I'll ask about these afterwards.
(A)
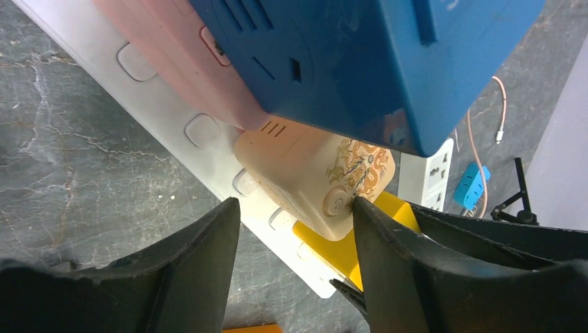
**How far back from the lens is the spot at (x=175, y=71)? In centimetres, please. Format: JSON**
{"estimate_cm": 12.4}

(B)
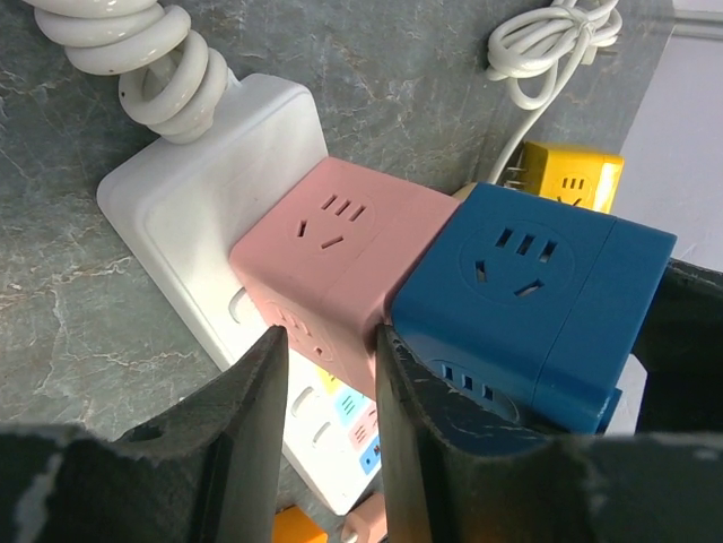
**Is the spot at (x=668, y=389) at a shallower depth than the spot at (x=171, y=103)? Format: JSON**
{"estimate": false}

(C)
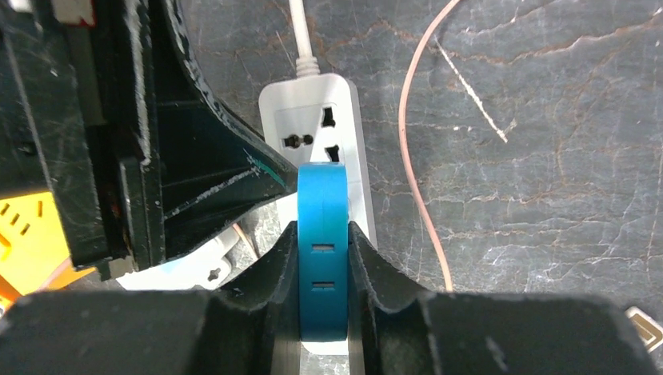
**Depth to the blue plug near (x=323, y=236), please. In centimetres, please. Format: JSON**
{"estimate_cm": 11.3}

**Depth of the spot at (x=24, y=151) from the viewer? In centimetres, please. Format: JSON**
{"estimate_cm": 8.9}

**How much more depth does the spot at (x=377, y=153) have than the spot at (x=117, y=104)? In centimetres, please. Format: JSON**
{"estimate_cm": 10.9}

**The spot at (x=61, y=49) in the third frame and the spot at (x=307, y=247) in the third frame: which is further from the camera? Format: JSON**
{"estimate": "spot at (x=307, y=247) in the third frame"}

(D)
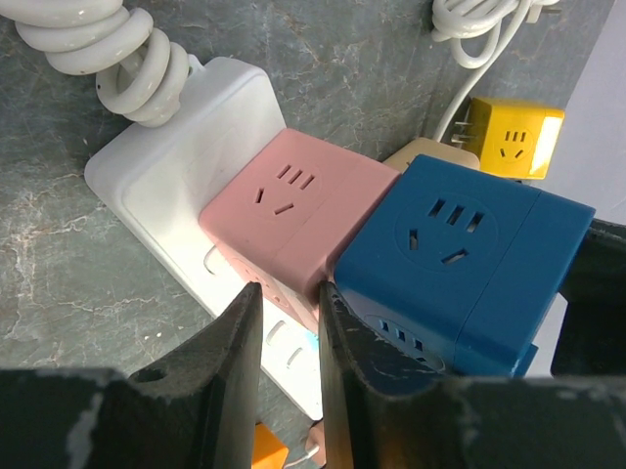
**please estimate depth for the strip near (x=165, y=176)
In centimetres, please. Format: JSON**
{"estimate_cm": 14.9}

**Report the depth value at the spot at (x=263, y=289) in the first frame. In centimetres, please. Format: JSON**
{"estimate_cm": 26.0}

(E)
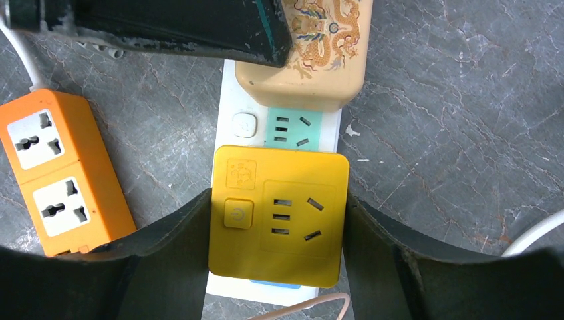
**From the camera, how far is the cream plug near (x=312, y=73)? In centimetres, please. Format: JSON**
{"estimate_cm": 12.1}

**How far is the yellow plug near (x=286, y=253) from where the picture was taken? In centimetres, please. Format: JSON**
{"estimate_cm": 12.3}

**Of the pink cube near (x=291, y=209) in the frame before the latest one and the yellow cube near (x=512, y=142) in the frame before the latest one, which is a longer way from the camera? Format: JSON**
{"estimate": "yellow cube"}

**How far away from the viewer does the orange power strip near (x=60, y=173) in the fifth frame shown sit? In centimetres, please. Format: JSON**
{"estimate_cm": 19.5}

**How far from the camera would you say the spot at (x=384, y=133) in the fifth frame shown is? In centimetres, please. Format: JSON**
{"estimate_cm": 20.6}

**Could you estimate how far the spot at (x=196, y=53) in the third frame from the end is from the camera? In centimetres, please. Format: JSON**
{"estimate_cm": 21.2}

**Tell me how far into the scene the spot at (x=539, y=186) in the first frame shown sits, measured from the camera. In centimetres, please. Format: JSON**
{"estimate_cm": 63.7}

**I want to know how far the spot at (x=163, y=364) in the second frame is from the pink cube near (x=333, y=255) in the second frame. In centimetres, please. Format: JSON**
{"estimate_cm": 10.1}

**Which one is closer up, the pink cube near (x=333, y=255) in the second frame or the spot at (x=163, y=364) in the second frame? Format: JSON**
{"estimate": "pink cube near (x=333, y=255) in the second frame"}

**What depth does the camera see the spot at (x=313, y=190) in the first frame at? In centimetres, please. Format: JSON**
{"estimate_cm": 13.0}

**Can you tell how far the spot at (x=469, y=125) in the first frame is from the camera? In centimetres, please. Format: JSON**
{"estimate_cm": 39.3}

